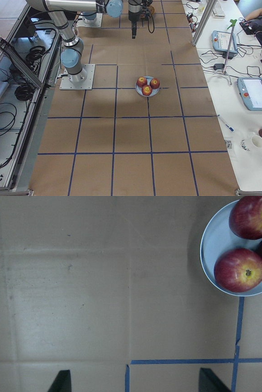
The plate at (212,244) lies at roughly 41.0 cm from the camera.
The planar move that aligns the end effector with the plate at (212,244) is 17.0 cm to the right and 13.8 cm up.
